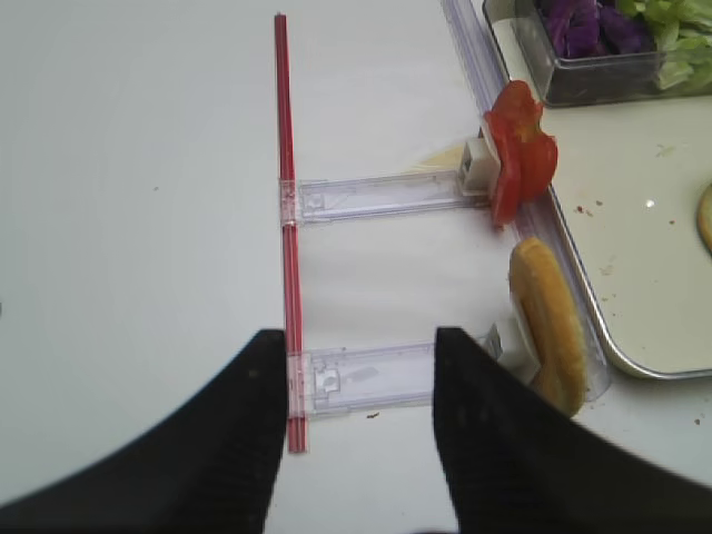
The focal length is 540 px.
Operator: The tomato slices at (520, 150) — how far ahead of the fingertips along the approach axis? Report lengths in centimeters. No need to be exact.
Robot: Looks like 26 cm.
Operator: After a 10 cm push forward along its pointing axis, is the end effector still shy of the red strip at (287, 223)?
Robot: Yes.
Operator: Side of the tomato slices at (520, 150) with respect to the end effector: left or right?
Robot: Right, as far as I can tell.
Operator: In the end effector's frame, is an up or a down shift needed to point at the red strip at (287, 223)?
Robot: The gripper should go down.
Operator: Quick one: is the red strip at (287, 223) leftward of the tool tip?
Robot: Yes.
